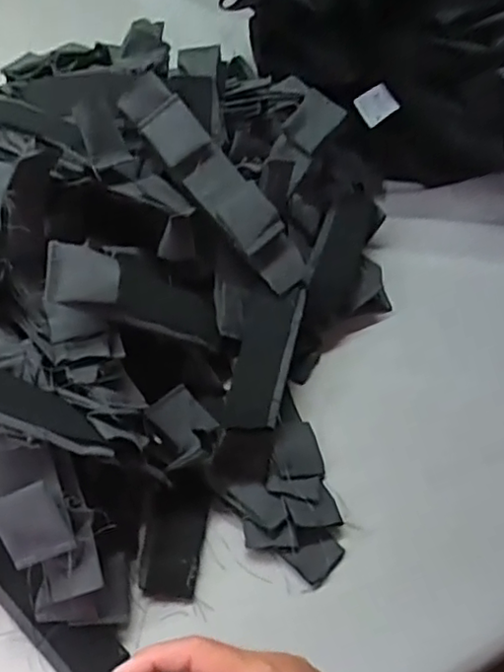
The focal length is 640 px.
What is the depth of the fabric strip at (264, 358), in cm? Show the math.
Opposite edges: (280, 296), (247, 430)
Physical size ≈ 12.3 cm
Size in the image = √((280 - 247)² + (430 - 296)²) = 138 px
Distance = focal length · physical size / size in the image = 640 · 12.3 / 138 = 57.0 cm
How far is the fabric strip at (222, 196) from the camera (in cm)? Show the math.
Opposite edges: (132, 87), (300, 281)
Physical size ≈ 23.0 cm
Size in the image = √((300 - 132)² + (281 - 87)²) = 257 px
Distance = focal length · physical size / size in the image = 640 · 23.0 / 257 = 57.3 cm
